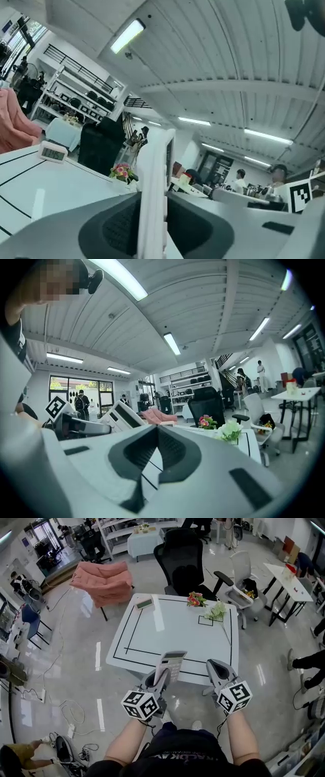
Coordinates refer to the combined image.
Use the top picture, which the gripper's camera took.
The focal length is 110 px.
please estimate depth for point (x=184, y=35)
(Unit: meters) 1.611 meters
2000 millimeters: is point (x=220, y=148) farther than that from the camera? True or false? true
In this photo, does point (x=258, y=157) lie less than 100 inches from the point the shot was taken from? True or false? false
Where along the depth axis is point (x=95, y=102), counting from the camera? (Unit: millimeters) 2870 millimeters
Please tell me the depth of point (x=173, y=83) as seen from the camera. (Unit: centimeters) 304.5 centimeters
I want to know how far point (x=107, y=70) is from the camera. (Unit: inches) 126.8 inches
